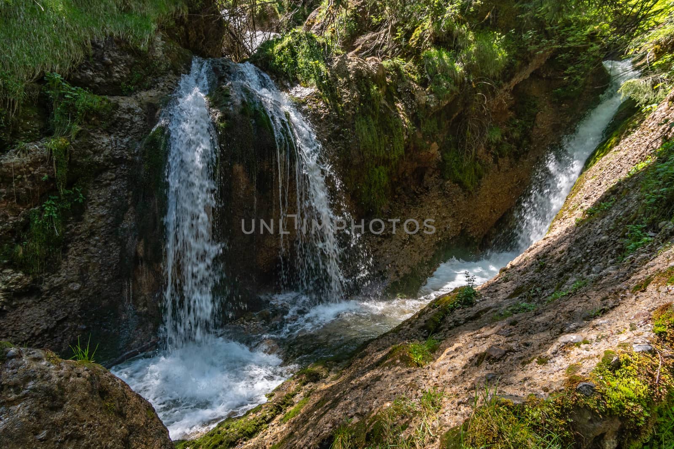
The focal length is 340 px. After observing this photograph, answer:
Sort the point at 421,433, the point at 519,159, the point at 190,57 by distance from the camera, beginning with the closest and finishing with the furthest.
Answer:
the point at 421,433, the point at 190,57, the point at 519,159

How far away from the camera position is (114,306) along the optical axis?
210 inches

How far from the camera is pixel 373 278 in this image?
7270 millimetres

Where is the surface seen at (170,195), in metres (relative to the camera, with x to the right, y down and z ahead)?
(-2.74, -0.48, 5.61)

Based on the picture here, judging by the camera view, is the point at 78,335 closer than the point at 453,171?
Yes

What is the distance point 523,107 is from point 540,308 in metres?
9.03

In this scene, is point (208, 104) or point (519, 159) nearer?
point (208, 104)

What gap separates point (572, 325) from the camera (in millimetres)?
2010

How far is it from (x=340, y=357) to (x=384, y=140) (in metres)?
4.96

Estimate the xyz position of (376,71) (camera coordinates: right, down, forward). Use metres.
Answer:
(0.90, -3.46, 7.68)

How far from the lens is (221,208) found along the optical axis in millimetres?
5840

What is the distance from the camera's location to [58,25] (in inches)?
214

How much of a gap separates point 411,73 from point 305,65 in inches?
106

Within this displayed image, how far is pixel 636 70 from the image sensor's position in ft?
27.2

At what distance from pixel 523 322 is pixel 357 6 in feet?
32.4

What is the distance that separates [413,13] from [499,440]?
30.5 ft

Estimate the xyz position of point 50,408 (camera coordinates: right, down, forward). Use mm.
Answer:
(-1455, 934, 1730)

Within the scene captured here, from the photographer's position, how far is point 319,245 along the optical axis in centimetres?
684

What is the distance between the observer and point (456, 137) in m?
8.94

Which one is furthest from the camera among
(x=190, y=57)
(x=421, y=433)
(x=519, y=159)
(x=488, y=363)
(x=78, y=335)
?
(x=519, y=159)

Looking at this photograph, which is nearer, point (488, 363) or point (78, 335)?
point (488, 363)

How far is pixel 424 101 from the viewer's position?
821 cm

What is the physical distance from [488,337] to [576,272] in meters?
1.46
